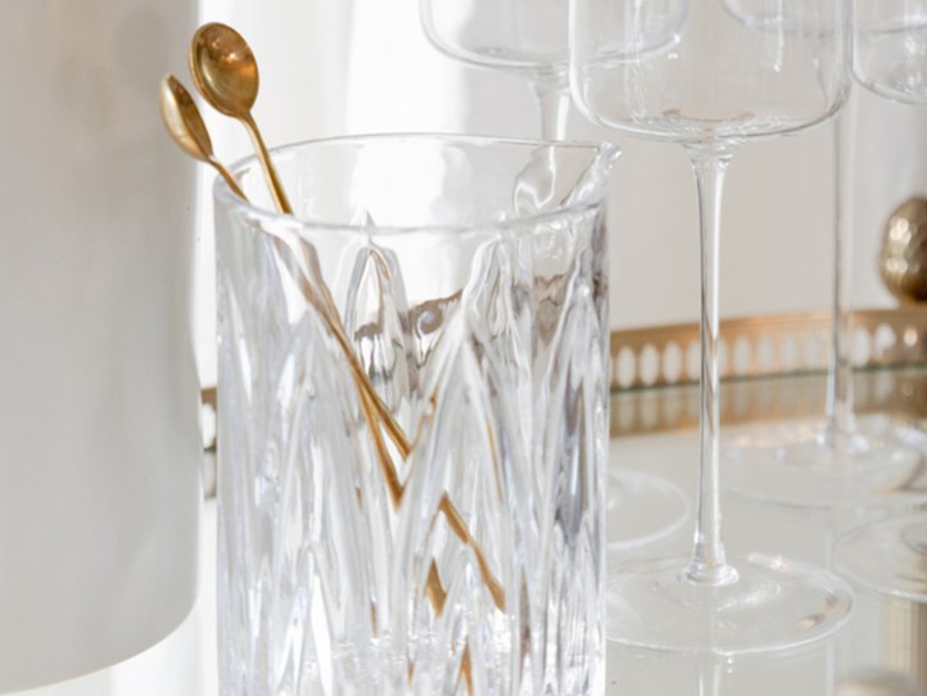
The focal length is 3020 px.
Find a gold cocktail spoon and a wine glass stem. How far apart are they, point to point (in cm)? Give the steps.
Gold cocktail spoon: at (189, 132), depth ≈ 71.2 cm
Wine glass stem: at (709, 419), depth ≈ 82.5 cm
Offset in the image plane ≈ 13.7 cm
Depth offset = 82.5 - 71.2 = 11.3 cm
Distance = √(offset in the image plane² + depth offset²) = √(13.7² + 11.3²) = 17.8 cm
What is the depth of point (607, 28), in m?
0.77
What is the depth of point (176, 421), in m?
0.78
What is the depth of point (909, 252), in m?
1.16
